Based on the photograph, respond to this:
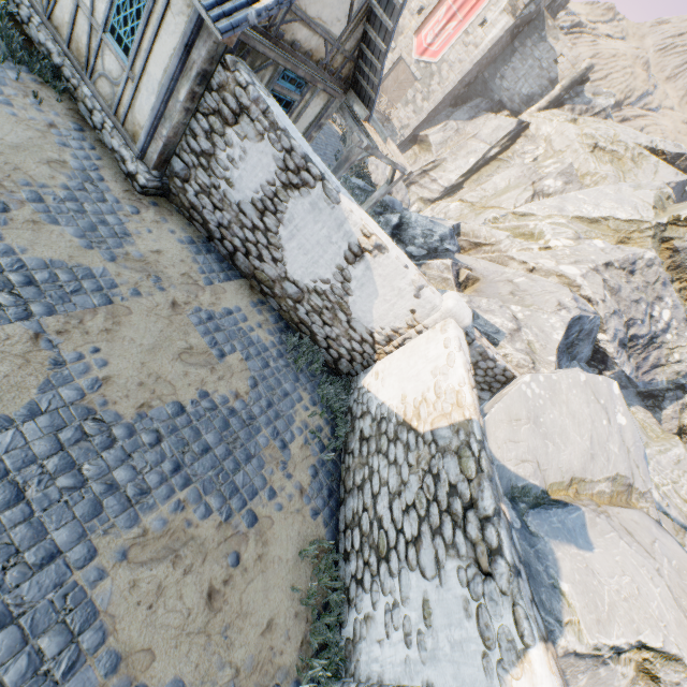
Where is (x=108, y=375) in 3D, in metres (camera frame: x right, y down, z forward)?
(-3.28, 0.44, 4.80)

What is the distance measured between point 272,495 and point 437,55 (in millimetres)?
40094

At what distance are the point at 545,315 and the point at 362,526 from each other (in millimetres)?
8696

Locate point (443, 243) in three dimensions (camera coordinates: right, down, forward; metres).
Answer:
(4.50, -4.50, 15.41)

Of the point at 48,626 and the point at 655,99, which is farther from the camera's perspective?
the point at 655,99

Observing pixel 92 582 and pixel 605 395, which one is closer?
pixel 92 582

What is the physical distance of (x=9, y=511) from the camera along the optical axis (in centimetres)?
351

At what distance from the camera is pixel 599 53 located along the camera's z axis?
56.5m

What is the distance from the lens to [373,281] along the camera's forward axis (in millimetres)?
6840

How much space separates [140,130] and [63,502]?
6.50 meters

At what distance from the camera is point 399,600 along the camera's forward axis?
15.3 ft

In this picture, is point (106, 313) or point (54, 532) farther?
point (106, 313)

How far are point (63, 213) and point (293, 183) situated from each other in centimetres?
379

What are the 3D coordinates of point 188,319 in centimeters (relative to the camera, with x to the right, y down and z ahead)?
(-279, -43, 618)

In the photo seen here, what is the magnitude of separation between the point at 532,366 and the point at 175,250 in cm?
905

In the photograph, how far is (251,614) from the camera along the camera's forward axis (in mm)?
4527

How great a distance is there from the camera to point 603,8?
65.6 meters

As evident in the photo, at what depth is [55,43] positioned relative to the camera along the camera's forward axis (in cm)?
685

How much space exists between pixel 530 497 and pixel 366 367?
3.93 metres

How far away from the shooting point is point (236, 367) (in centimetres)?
637

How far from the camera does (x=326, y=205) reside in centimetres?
639

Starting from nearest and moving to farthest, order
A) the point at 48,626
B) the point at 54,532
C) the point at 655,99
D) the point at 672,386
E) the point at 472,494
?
the point at 48,626 → the point at 54,532 → the point at 472,494 → the point at 672,386 → the point at 655,99

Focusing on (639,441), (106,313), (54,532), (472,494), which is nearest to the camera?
(54,532)
